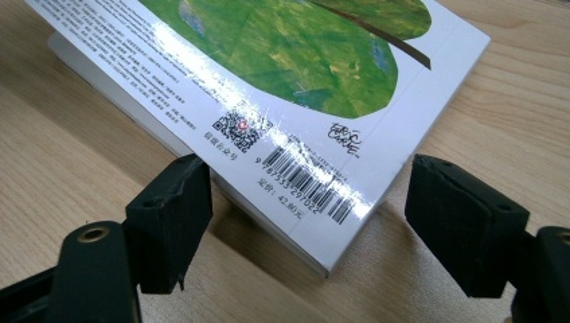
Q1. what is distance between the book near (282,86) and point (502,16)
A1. 0.144 meters

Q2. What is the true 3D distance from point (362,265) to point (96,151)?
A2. 0.119 meters

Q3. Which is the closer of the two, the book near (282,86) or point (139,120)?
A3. the book near (282,86)

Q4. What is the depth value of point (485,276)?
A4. 0.062 meters

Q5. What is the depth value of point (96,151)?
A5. 0.126 meters

